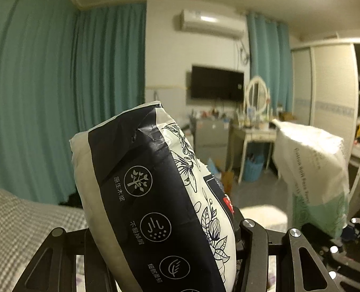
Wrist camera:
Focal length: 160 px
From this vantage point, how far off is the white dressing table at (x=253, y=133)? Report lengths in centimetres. 181.8 centimetres
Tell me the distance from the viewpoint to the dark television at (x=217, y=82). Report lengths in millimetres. 1938 millimetres
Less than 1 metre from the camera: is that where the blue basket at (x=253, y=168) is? No
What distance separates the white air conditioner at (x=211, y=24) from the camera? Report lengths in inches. 63.5 inches
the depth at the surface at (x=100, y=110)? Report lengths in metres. 1.904 metres
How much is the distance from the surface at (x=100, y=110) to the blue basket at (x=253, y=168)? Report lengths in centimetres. 210.2 centimetres
